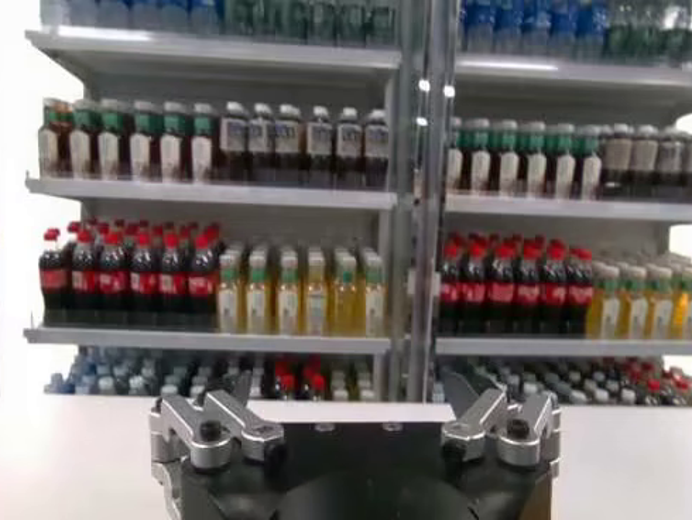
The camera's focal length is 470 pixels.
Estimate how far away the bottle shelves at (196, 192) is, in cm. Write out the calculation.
Actual span ≈ 88.1 cm
Opposite edges: (25, 185), (393, 202)
Apparent span = √((393 - 25)² + (202 - 185)²) = 368 px
Depth = focal length × actual span / apparent span = 470 × 88.1 / 368 = 112.5 cm
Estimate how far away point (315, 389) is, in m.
1.168
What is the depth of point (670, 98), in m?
1.322
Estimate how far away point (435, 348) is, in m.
1.081
